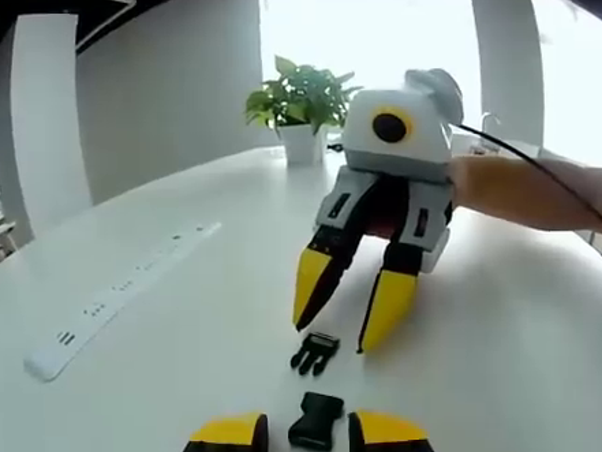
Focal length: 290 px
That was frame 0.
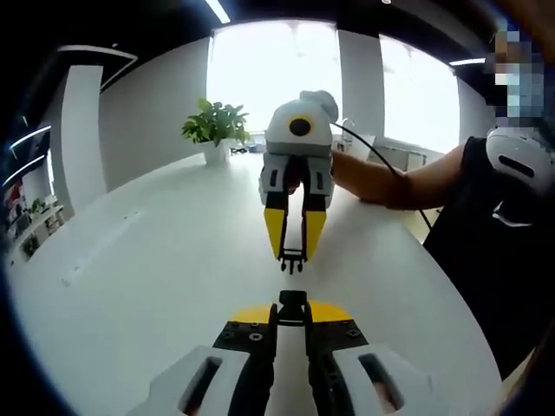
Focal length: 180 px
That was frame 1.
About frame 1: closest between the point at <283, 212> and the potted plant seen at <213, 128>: the point at <283, 212>
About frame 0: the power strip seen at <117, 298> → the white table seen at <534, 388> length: 34.1 cm
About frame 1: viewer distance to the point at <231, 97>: 186.5 cm
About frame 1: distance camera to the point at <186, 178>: 65.5 cm
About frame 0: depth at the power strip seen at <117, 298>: 23.4 cm
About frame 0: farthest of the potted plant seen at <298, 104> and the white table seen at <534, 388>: the potted plant
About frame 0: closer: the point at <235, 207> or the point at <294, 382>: the point at <294, 382>
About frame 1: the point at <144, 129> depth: 169.8 cm
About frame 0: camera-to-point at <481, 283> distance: 21.9 cm
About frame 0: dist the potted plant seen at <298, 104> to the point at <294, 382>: 78.6 cm
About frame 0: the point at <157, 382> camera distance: 13.9 cm
